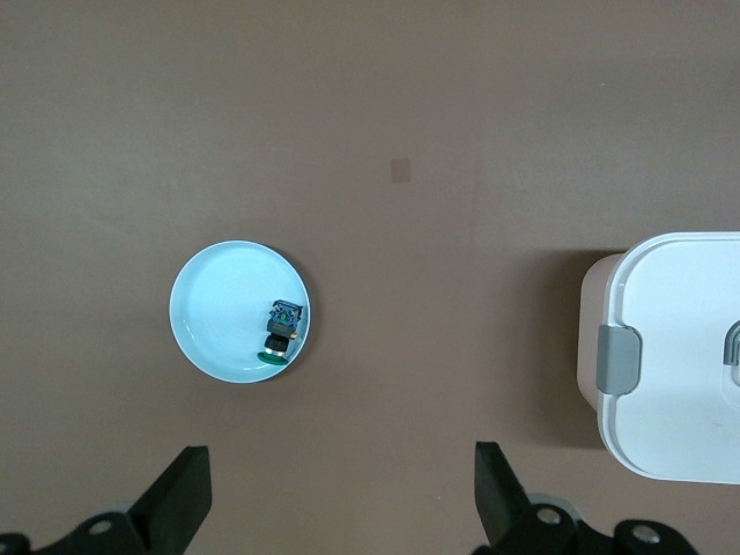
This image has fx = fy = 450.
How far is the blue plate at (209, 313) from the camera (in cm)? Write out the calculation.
Physical span ≈ 18.5 cm
Opposite edges: (239, 241), (239, 383)
Span in the image = 383 - 241 = 142 px
Distance = focal length * physical span / span in the image = 450 * 18.5 / 142 = 58.6 cm
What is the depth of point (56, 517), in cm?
63.3
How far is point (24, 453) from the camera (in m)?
0.628
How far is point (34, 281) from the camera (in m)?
0.608
